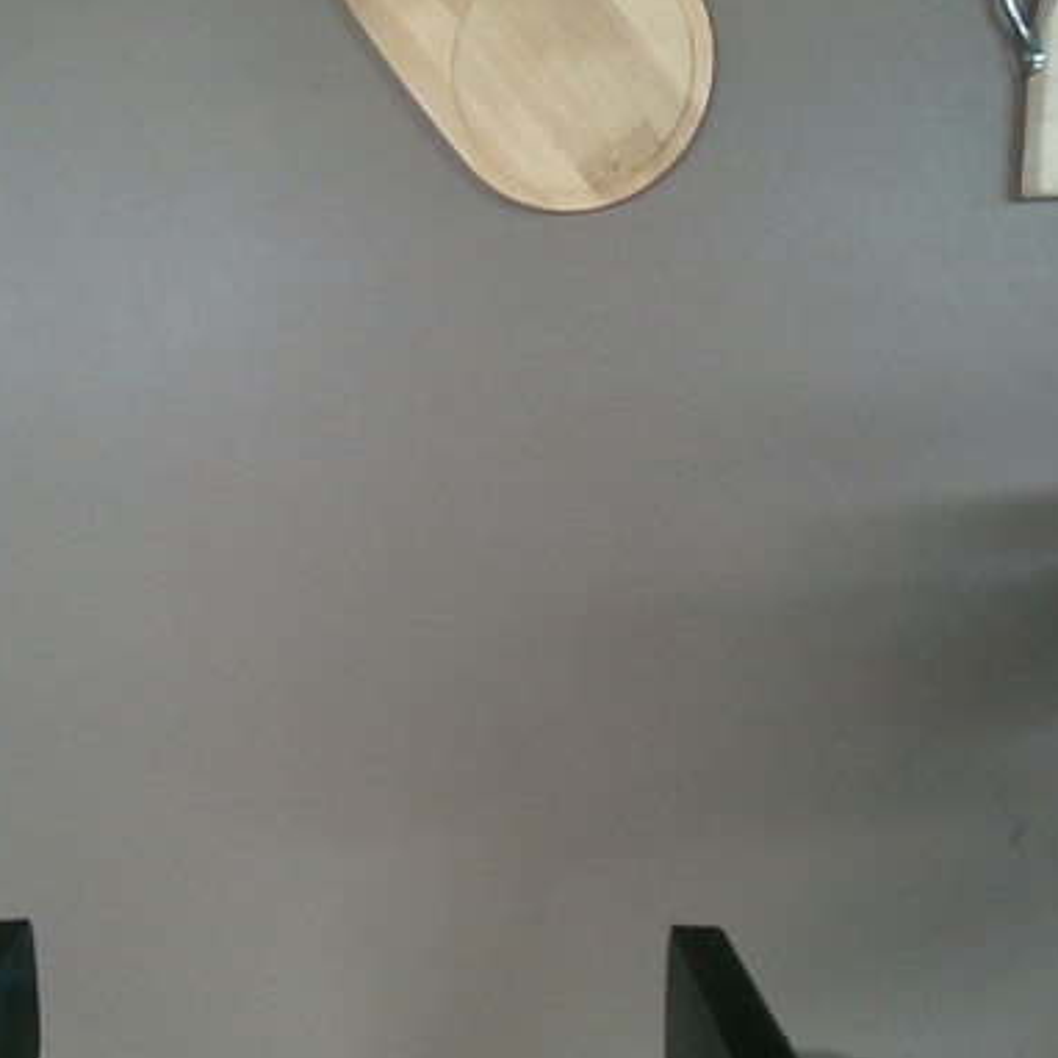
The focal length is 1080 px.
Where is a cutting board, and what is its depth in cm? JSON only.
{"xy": [541, 29], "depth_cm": 53.1}
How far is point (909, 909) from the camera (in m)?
0.63
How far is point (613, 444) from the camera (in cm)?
58.2
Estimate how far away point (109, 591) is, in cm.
61.3
